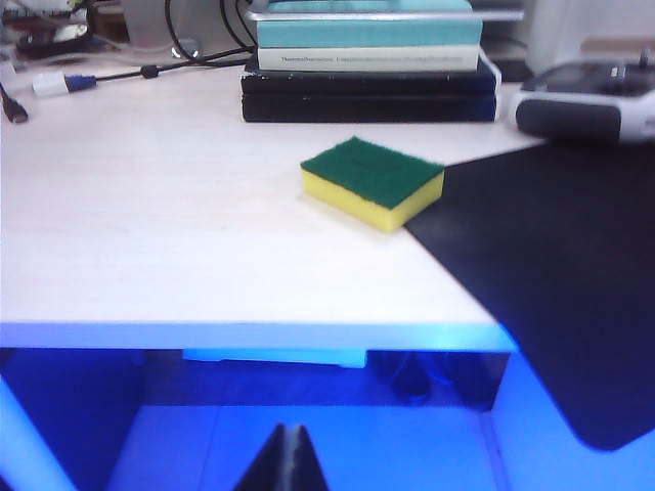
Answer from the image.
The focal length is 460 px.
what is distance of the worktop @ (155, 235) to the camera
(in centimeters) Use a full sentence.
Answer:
The camera sees the worktop @ (155, 235) at a depth of 36.3 centimeters.
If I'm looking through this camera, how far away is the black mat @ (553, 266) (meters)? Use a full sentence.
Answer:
The black mat @ (553, 266) sits 0.322 meters from the camera.
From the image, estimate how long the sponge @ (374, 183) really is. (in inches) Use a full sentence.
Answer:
Along its longest axis, the sponge @ (374, 183) measures 4.4 inches.
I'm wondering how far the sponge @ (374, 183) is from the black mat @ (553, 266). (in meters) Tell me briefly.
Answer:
Straight-line distance, the black mat @ (553, 266) to the sponge @ (374, 183): 0.143 meters.
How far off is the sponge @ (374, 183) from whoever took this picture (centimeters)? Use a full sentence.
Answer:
From the lens, the sponge @ (374, 183) is about 36.8 centimeters away.
